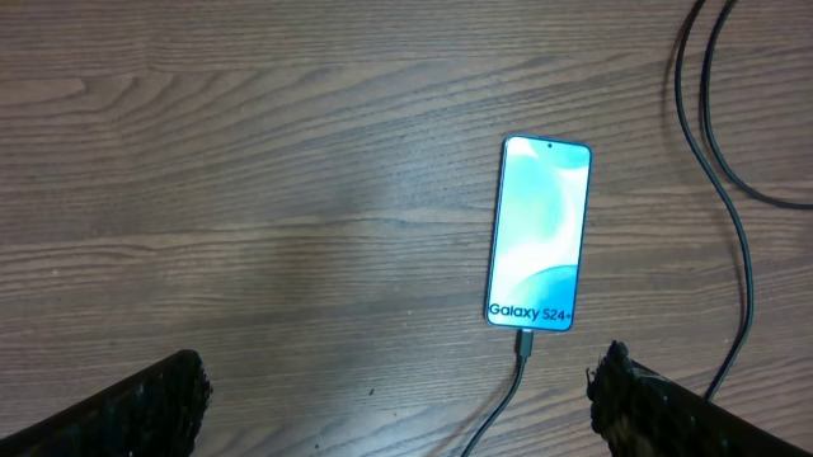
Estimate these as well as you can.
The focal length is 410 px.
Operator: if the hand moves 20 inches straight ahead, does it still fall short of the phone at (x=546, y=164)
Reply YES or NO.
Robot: NO.
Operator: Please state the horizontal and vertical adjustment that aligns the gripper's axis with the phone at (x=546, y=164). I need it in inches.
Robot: 4.5 inches right; 1.2 inches down.
